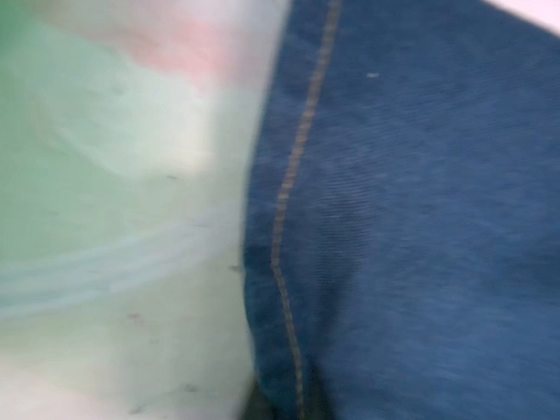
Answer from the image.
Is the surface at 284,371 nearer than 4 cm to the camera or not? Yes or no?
no

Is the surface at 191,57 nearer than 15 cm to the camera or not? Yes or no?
yes

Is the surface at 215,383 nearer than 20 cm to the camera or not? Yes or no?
yes

